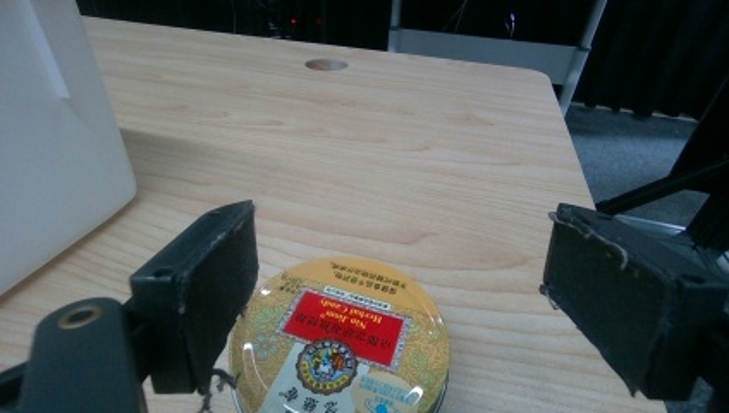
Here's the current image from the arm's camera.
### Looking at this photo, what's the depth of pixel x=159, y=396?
Around 107 mm.

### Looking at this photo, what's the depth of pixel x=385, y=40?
Around 2040 mm.

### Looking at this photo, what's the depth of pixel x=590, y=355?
Around 145 mm.

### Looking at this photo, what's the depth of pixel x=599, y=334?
Around 76 mm.

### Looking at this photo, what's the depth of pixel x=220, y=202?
Around 212 mm.

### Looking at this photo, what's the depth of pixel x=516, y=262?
Around 185 mm.

